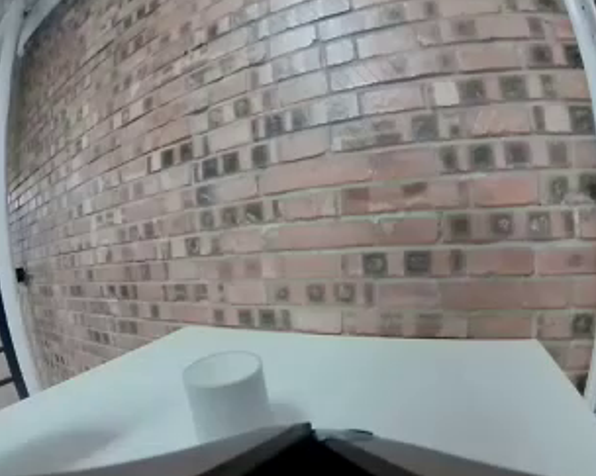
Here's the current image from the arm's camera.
[INFO] cup position in the image: (226, 390)
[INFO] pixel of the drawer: Not found
